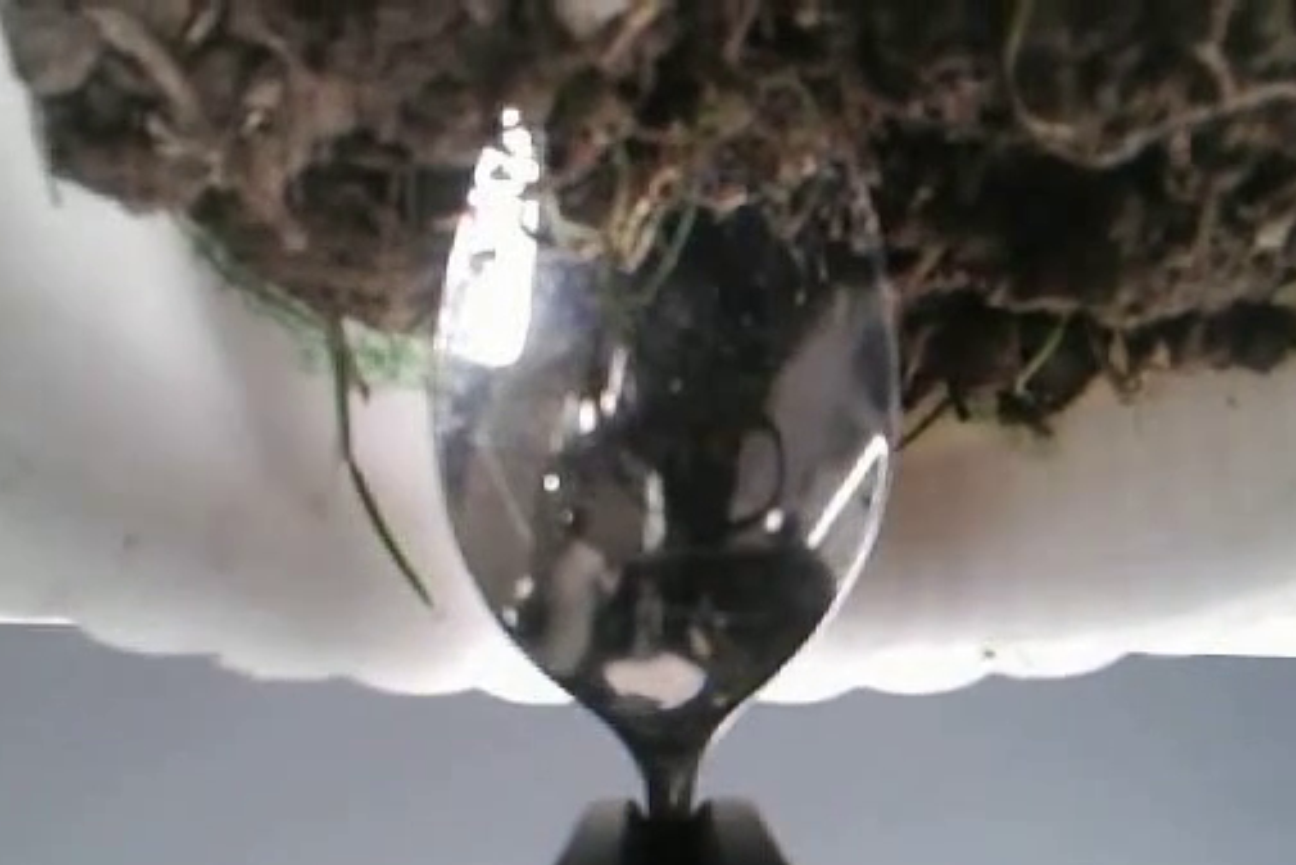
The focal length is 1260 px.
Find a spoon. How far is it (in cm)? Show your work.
Position in the image: (665, 429)
Endpoints: (440, 442), (881, 511)
Span in the image = sqrt((881 - 440)^2 + (511 - 442)^2) = 446 px
Physical span: about 3.8 cm
Distance = focal length * physical span / span in the image = 1260 * 3.8 / 446 = 10.7 cm
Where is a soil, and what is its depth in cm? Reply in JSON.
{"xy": [316, 134], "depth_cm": 9.4}
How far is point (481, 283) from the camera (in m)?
0.10
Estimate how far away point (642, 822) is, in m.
0.11
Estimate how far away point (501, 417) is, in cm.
10.3
